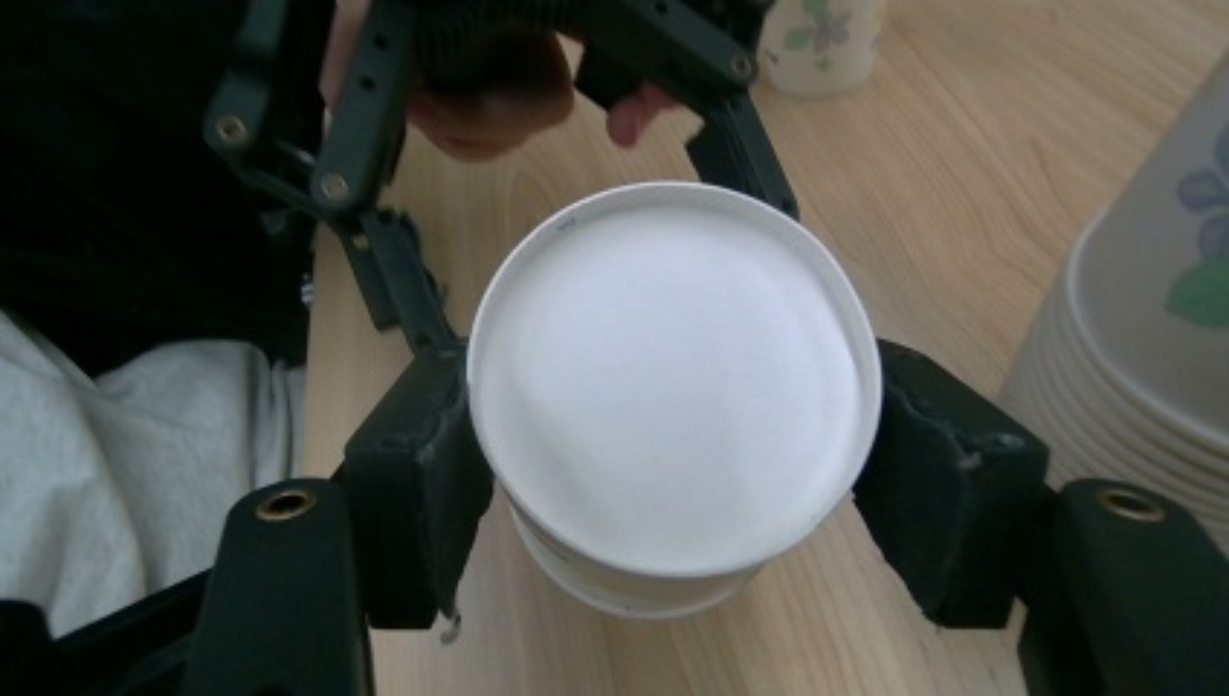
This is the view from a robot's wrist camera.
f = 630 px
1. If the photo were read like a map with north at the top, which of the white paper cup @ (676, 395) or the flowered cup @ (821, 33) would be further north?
the flowered cup
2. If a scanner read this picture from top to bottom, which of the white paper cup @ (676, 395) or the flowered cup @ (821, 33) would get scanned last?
the white paper cup
